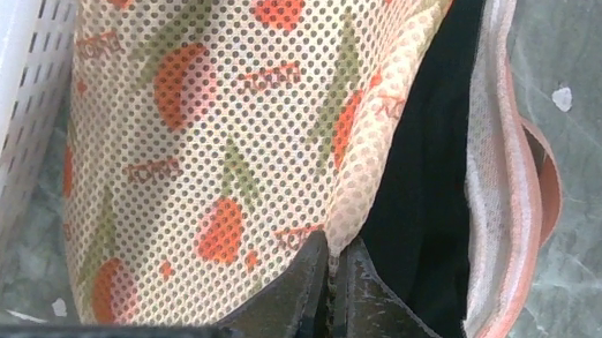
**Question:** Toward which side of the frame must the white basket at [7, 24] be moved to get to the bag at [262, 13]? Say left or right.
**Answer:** right

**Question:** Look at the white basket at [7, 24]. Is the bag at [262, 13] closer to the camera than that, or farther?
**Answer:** farther

